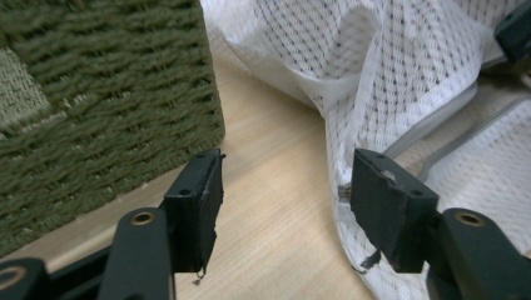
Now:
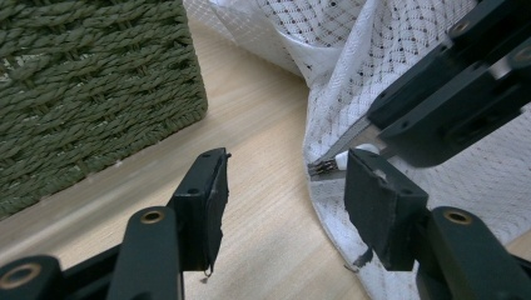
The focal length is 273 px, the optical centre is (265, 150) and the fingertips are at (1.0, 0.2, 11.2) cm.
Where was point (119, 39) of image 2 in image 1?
[156, 79]
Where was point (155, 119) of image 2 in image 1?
[179, 146]
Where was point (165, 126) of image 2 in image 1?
[187, 152]
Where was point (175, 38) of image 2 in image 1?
[202, 76]
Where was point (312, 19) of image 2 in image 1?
[321, 58]
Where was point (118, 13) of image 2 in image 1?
[157, 59]
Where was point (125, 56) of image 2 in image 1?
[159, 93]
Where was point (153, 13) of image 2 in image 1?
[185, 57]
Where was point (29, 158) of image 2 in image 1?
[73, 180]
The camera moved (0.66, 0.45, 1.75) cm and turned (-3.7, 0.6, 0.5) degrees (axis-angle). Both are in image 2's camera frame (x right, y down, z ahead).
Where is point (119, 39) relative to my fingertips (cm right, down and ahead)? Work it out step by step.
In image 1: (156, 79)
Lens distortion: small
With the camera's turn undone = (156, 79) rotated by (3.7, -0.6, -0.5) degrees = (150, 60)
Parallax in x = 150 - 119 = 31 px
Pixels from centre = 150 - 265 = -115 px
Depth = (focal length · move right - pixels from centre · move ahead) / parallax = (273 · 0.66 - (-115) · 1.75) / 31 = (180.18 - (-201.25)) / 31 = 381.43 / 31 = 12.3 cm
Right of the camera = (x - centre x) · depth / focal length = (119 - 265) · 12.3 / 273 = -6.6 cm
Down from the camera = (y - centre y) · depth / focal length = (39 - 150) · 12.3 / 273 = -5.0 cm
From the fingertips = (right, down, depth) - fingertips = (-6.6, -5.0, 12.3) - (1.0, 0.2, 11.2) = (-7.6, -5.2, 1.1) cm
Between the fingers? no
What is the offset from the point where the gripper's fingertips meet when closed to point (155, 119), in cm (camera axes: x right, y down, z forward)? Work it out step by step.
In image 1: (179, 146)
Lens distortion: small
With the camera's turn undone = (179, 146) rotated by (3.7, -0.6, -0.5) degrees = (175, 129)
Parallax in x = 175 - 155 = 20 px
Pixels from centre = 175 - 265 = -90 px
Depth = (focal length · move right - pixels from centre · move ahead) / parallax = (273 · 0.66 - (-90) · 1.75) / 20 = (180.18 - (-157.5)) / 20 = 337.68 / 20 = 16.9 cm
Right of the camera = (x - centre x) · depth / focal length = (155 - 265) · 16.9 / 273 = -6.8 cm
Down from the camera = (y - centre y) · depth / focal length = (119 - 150) · 16.9 / 273 = -1.9 cm
From the fingertips = (right, down, depth) - fingertips = (-6.8, -1.9, 16.9) - (1.0, 0.2, 11.2) = (-7.8, -2.1, 5.7) cm
Between the fingers? no
